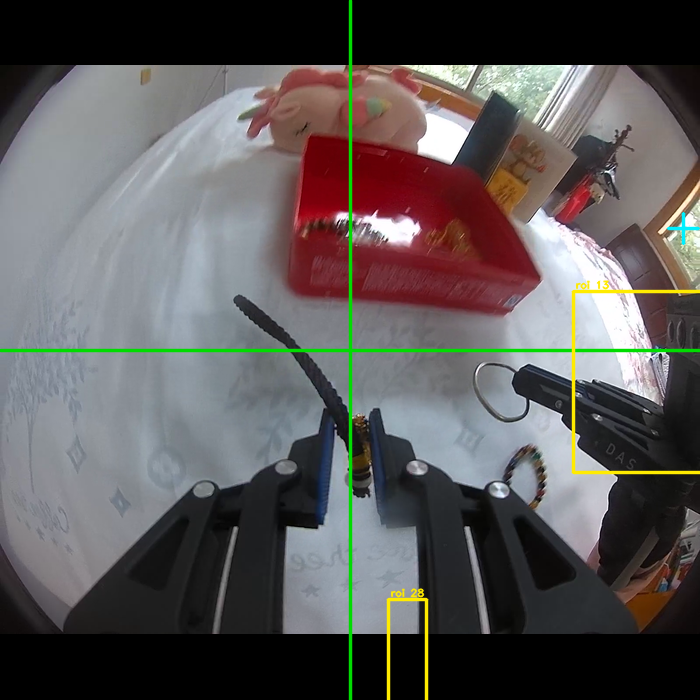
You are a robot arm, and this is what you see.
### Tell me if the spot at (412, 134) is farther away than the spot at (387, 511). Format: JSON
{"result": true}

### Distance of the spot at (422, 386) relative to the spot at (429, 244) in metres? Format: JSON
{"result_m": 0.183}

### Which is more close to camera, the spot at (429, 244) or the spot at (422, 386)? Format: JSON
{"result": "spot at (422, 386)"}

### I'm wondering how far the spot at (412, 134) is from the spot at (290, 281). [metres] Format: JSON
{"result_m": 0.375}

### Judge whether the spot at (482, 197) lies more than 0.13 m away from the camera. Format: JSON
{"result": true}

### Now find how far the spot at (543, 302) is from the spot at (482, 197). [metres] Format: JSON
{"result_m": 0.174}

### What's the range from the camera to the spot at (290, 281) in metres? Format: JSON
{"result_m": 0.219}

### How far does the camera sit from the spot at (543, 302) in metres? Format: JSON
{"result_m": 0.314}

